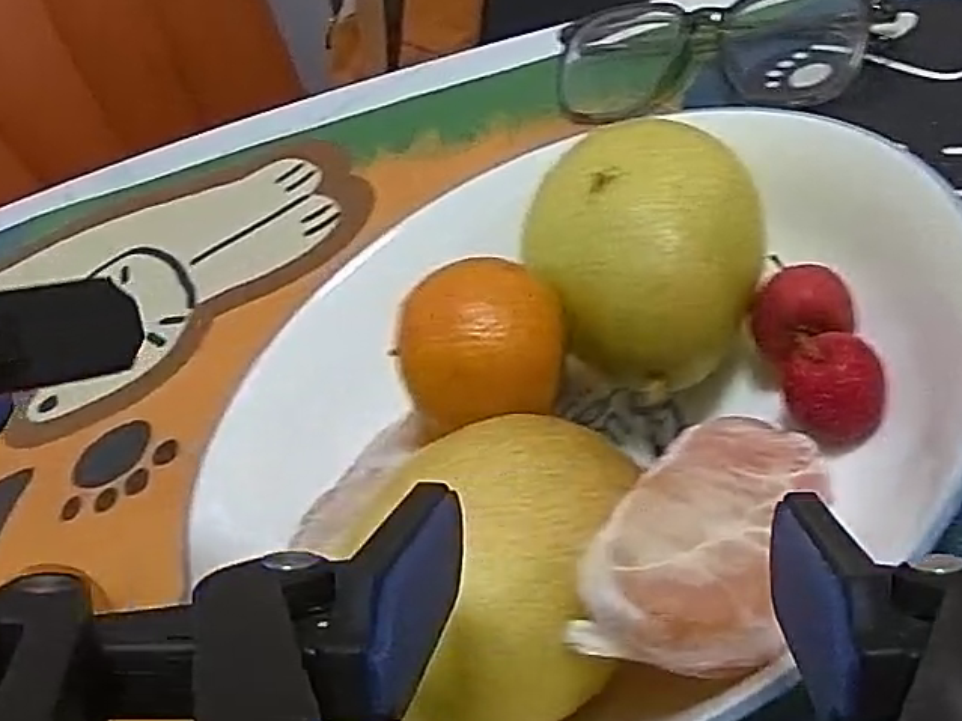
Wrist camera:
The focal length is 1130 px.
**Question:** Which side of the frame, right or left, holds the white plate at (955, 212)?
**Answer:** Right.

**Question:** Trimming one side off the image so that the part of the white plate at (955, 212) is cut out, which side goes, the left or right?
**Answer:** Right.

